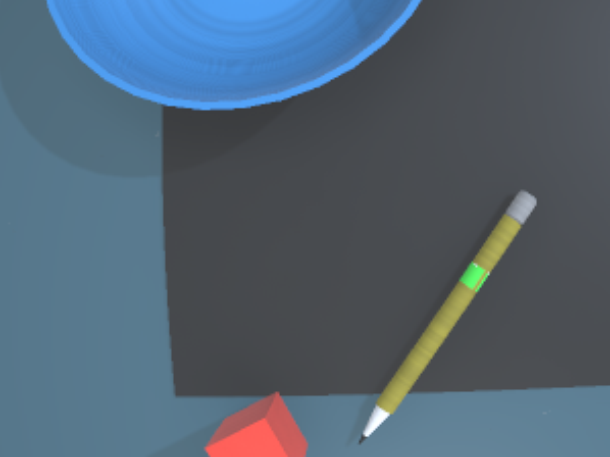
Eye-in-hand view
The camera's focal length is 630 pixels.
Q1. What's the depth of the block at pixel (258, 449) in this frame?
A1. 24.0 cm from the camera.

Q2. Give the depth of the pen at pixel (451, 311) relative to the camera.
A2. Looks like 26.3 cm.

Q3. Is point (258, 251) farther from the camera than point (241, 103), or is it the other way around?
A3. Point (258, 251) sits farther back.

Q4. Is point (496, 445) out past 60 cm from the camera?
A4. no

